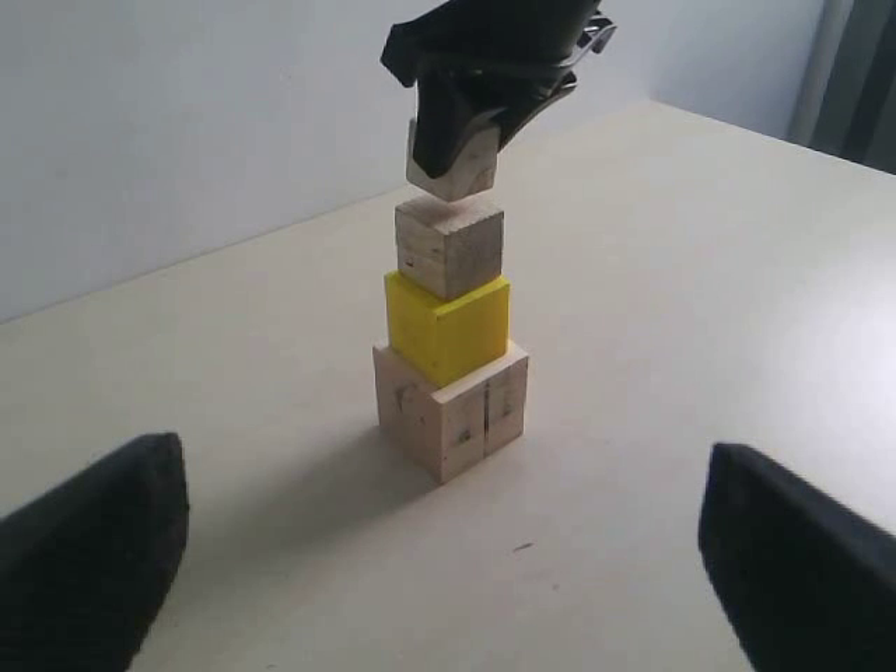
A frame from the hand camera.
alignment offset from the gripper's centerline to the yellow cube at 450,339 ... 2mm right, then 100mm down
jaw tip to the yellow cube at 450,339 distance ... 314mm
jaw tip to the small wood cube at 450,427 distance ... 342mm
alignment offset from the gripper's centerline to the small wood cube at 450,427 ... 2mm right, then 165mm down
